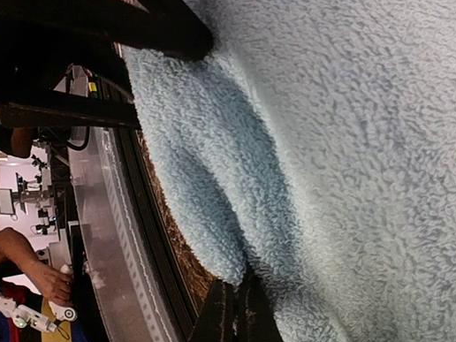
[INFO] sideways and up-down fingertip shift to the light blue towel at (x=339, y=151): 2.7 centimetres right and 5.1 centimetres up.
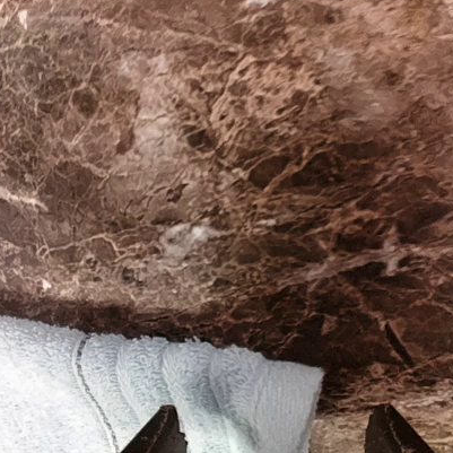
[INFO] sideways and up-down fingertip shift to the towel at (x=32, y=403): 9.5 centimetres left and 2.7 centimetres down.
